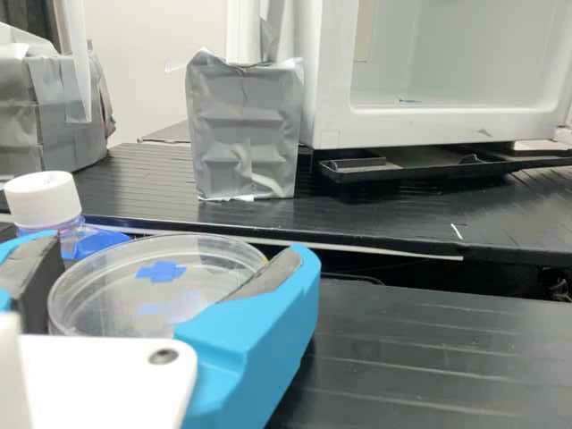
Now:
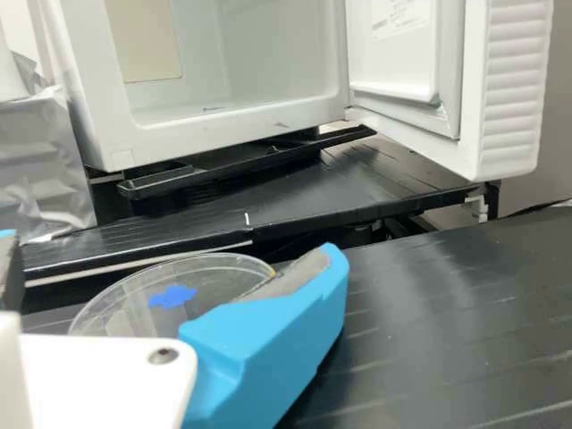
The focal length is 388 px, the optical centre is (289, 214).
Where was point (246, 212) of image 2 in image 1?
[451, 223]
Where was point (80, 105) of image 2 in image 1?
[310, 79]
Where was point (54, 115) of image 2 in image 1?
[290, 86]
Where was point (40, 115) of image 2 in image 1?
[278, 84]
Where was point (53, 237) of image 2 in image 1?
[255, 198]
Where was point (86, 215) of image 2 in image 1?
[287, 186]
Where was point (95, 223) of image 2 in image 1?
[292, 195]
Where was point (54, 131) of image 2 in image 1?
[285, 102]
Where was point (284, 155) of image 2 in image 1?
[486, 167]
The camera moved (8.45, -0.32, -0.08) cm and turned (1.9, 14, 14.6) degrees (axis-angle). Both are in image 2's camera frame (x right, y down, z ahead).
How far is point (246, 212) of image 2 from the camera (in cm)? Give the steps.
Match in image 1: (451, 223)
Lens distortion: small
With the camera's turn undone = (451, 223) rotated by (-1.9, -14, -14.6) degrees = (348, 208)
Disparity in x = 348 - 246 = 102 px
Pixels from centre = 348 - 289 = 59 px
Depth = (focal length × move right - pixels from centre × move ahead) / disparity = (388 × 8.45 - 59 × (-0.08)) / 102 = (3278.6 - (-4.72)) / 102 = 3283.32 / 102 = 32.2 cm
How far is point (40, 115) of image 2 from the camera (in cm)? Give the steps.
Match in image 1: (278, 84)
Lens distortion: small
With the camera's turn undone = (278, 84) rotated by (-1.9, -14, -14.6) degrees = (149, 112)
Disparity in x = 149 - 40 = 109 px
Pixels from centre = 149 - 289 = -140 px
Depth = (focal length × move right - pixels from centre × move ahead) / disparity = (388 × 8.45 - (-140) × (-0.08)) / 109 = (3278.6 - 11.2) / 109 = 3267.4 / 109 = 30.0 cm
